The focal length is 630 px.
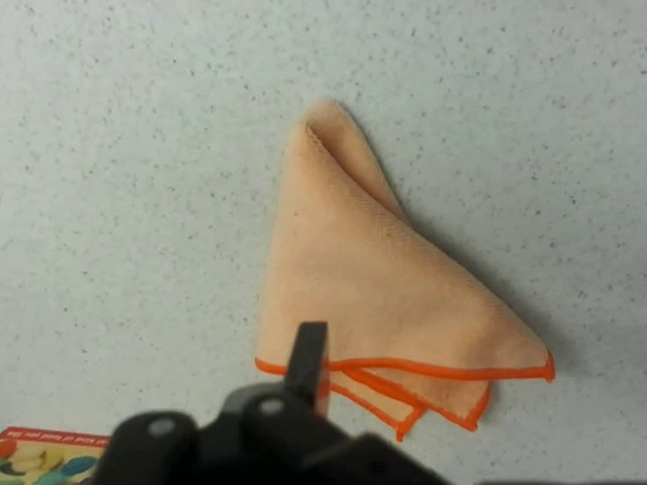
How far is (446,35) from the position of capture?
28.0 cm

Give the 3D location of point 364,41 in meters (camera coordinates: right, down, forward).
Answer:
(0.019, -0.091, 0.288)

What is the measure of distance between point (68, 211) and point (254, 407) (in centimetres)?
27.4

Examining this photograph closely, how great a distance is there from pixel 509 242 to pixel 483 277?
2.3cm

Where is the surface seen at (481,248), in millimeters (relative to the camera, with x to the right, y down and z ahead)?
(80, 3, 313)

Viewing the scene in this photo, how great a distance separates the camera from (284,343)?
1.050ft

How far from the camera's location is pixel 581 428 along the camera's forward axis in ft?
1.12

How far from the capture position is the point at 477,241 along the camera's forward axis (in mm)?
313

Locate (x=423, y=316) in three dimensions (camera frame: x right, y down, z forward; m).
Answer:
(0.048, 0.036, 0.298)

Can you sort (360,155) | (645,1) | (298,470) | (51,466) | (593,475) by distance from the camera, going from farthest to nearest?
(51,466), (593,475), (360,155), (645,1), (298,470)

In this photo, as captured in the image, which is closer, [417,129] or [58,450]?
[417,129]

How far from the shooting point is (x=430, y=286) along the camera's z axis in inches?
11.32

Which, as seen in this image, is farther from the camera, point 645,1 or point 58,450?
point 58,450

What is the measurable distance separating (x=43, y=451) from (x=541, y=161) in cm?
34.2

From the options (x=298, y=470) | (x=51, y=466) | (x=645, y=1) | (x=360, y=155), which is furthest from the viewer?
(x=51, y=466)

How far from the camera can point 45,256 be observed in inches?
14.54

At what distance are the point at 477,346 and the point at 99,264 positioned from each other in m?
0.21

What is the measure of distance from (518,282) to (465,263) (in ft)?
0.09

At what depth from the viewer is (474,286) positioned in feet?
0.95

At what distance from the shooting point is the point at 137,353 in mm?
383

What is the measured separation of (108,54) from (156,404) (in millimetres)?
206

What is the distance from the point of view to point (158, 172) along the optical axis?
1.096 ft

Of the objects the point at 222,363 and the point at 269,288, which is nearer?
the point at 269,288
